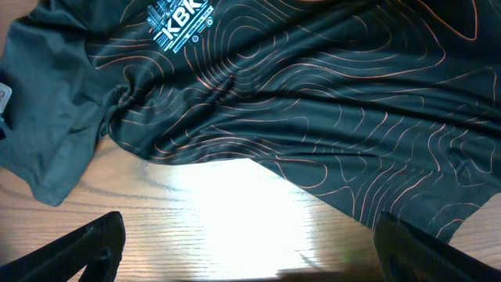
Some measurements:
From the hand camera's perspective, the blue KBK logo at [178, 19] is offset from the gripper centerline by 7.5 cm up.
With respect to the gripper tips, the lateral displacement of the blue KBK logo at [178, 19] is 7.5 cm to the left.
Along the gripper's pointing direction, the blue KBK logo at [178, 19] lies ahead of the fingertips by 22.1 cm.
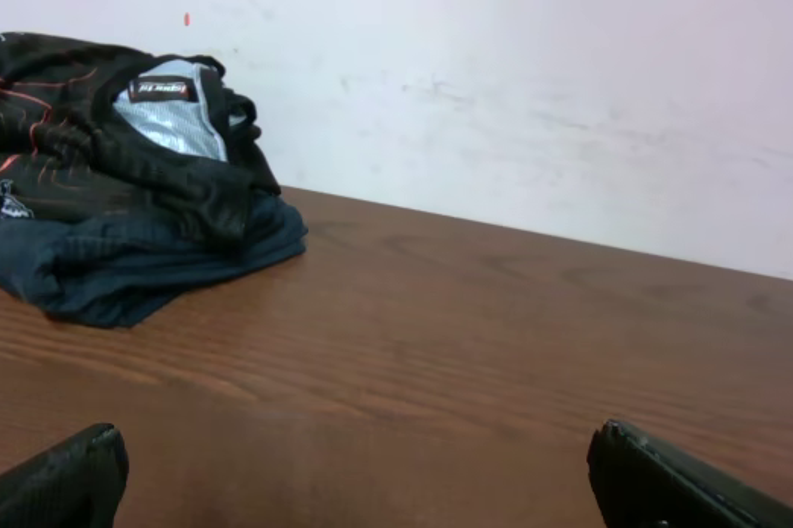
From the hand camera's perspective, the dark label at [152, 88] is offset from the gripper centerline by 3.2 cm up.
With respect to the gripper tips, the lateral displacement of the dark label at [152, 88] is 16.8 cm to the left.
Along the gripper's pointing direction, the dark label at [152, 88] lies ahead of the fingertips by 35.1 cm.
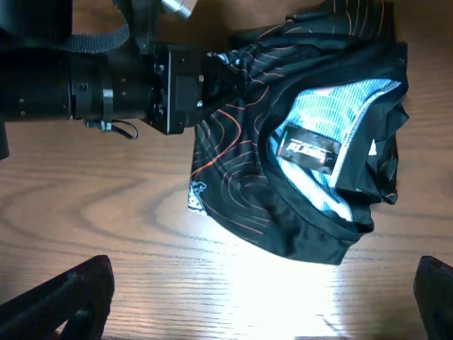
With respect to the gripper tips, the lateral displacement of the dark label at [308, 149] is 4.1 cm to the right.
Along the gripper's pointing direction, the dark label at [308, 149] lies ahead of the fingertips by 19.5 cm.
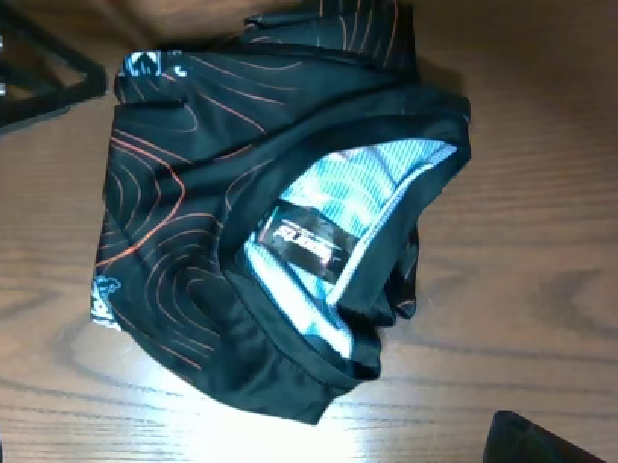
With respect to the gripper tips, the lateral displacement of the dark label at [299, 234] is 3.3 cm to the right.
Along the gripper's pointing direction, the dark label at [299, 234] lies ahead of the fingertips by 19.3 cm.
